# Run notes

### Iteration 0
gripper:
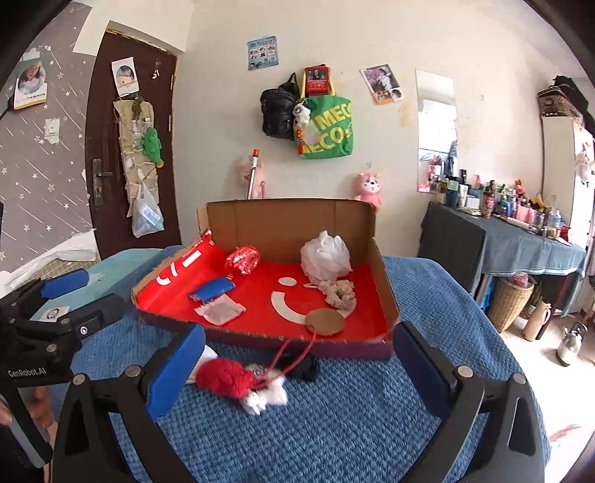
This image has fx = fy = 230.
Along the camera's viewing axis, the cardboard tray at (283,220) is 45.6 centimetres out.
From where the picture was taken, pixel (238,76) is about 115.0 centimetres away.

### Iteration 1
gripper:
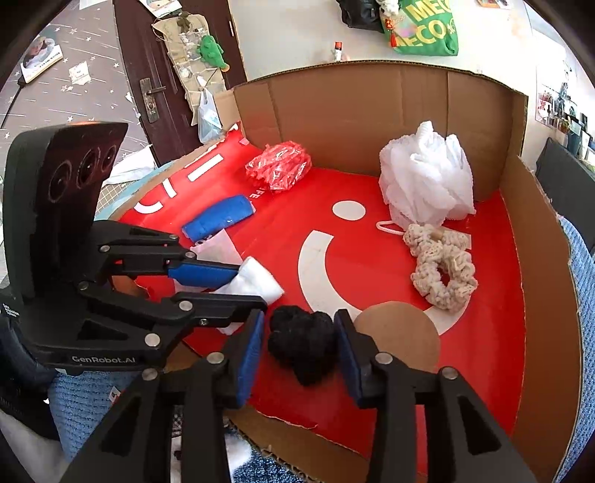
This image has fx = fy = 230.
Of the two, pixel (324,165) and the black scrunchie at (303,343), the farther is pixel (324,165).
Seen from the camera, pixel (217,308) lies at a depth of 11.5 centimetres.
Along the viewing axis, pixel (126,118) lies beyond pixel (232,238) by 45.3 centimetres.

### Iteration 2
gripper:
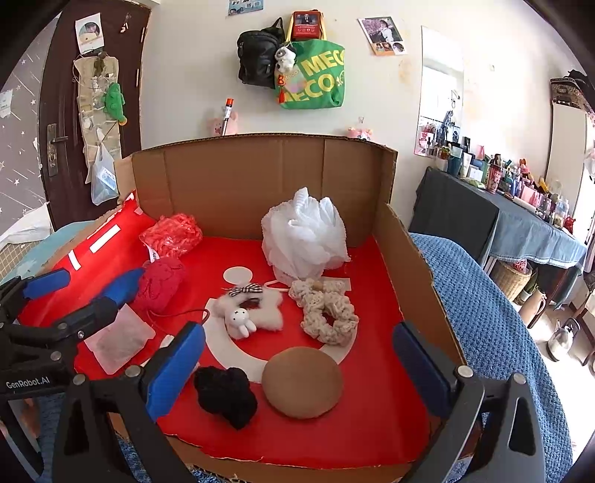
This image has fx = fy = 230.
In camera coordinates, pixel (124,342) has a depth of 13.9 centimetres.
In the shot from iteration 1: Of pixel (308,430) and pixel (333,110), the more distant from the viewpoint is pixel (333,110).

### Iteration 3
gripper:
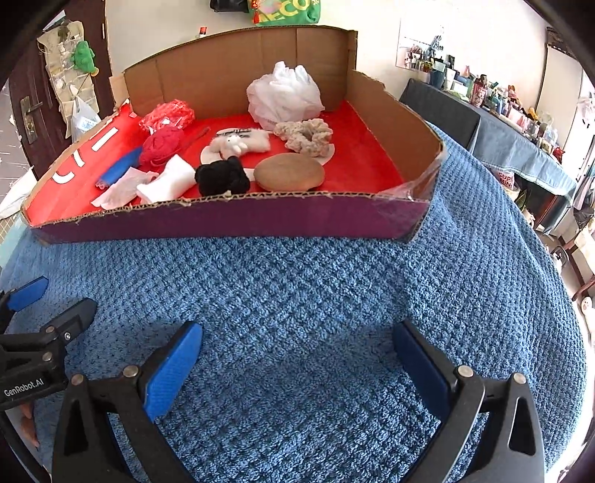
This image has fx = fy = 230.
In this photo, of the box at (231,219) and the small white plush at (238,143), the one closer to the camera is the box.
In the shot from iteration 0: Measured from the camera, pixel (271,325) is 30.4 centimetres away.
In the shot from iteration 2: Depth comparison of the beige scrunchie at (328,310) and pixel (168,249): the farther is pixel (168,249).
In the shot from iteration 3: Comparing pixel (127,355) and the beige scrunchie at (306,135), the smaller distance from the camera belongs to pixel (127,355).
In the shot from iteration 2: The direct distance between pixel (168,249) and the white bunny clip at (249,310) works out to 13.2 centimetres.
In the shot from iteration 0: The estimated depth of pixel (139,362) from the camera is 22.2 centimetres.
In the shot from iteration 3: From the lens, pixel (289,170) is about 16.4 centimetres away.
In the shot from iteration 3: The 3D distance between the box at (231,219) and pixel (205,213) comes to 1.4 centimetres.
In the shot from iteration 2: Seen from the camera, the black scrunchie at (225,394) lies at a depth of 10.4 centimetres.
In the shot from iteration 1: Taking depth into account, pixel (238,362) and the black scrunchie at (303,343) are 3.4 centimetres apart.
